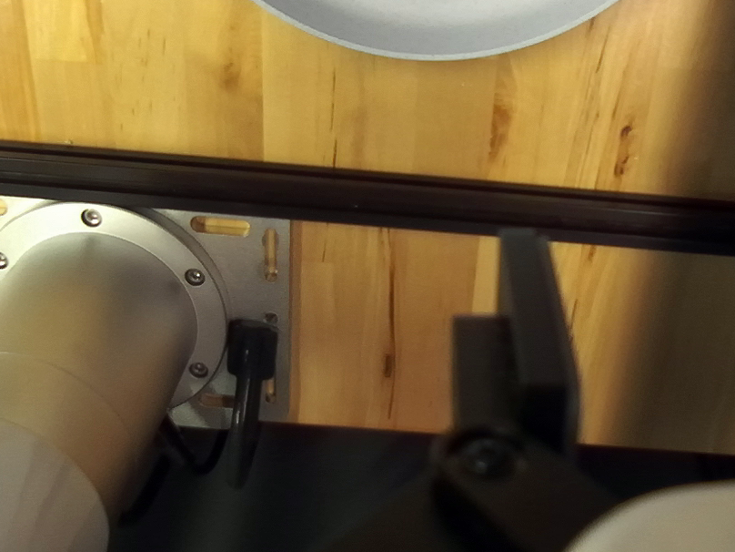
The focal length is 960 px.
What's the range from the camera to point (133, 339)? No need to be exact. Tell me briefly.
The distance from the camera to point (133, 339) is 42 centimeters.
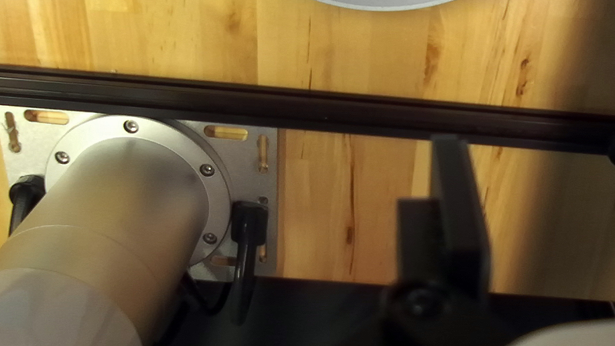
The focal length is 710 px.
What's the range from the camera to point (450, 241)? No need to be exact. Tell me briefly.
The distance from the camera to point (450, 241) is 11 centimeters.
